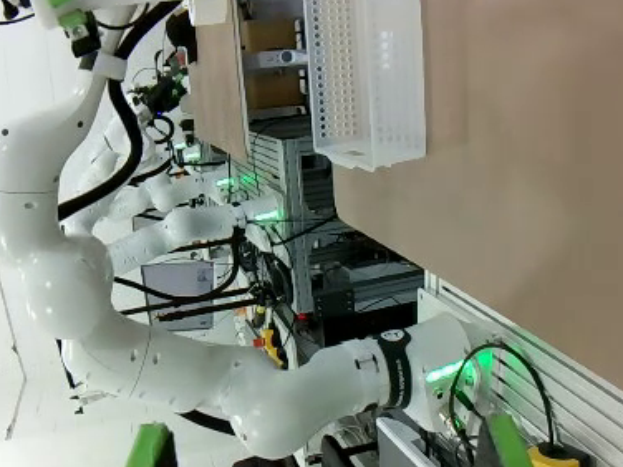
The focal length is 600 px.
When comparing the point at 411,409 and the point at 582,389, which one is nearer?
the point at 582,389

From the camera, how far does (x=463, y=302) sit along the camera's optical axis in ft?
3.02

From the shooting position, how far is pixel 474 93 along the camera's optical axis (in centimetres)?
59.4

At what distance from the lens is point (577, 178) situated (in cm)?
47.0

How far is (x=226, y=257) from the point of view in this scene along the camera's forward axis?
2.63 m

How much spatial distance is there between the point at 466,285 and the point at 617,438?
263 millimetres

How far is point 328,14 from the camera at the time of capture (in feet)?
2.66

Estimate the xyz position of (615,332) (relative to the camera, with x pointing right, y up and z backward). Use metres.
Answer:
(0.249, -0.077, -0.446)

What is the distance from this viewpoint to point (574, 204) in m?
0.48

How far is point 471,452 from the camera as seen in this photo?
2.898ft

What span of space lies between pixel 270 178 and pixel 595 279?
1.60 m

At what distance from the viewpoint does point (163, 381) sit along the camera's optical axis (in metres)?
0.74

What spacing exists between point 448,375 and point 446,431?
10.4cm

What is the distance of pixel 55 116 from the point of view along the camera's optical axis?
0.63 metres

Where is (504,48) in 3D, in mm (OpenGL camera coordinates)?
(182, 177, -533)

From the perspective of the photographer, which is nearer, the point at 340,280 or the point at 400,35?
the point at 400,35

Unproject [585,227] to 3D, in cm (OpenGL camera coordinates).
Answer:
(22.9, 0.8, -46.8)

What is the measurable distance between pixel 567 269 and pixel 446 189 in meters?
0.21

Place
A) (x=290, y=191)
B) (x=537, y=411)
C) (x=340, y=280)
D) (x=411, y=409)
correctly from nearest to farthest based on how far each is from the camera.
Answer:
(x=537, y=411)
(x=411, y=409)
(x=290, y=191)
(x=340, y=280)

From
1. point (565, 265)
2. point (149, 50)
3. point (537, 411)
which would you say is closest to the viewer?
point (565, 265)

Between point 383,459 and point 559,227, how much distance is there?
0.84m

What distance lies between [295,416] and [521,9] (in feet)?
1.89

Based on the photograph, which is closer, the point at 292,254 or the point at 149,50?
the point at 292,254
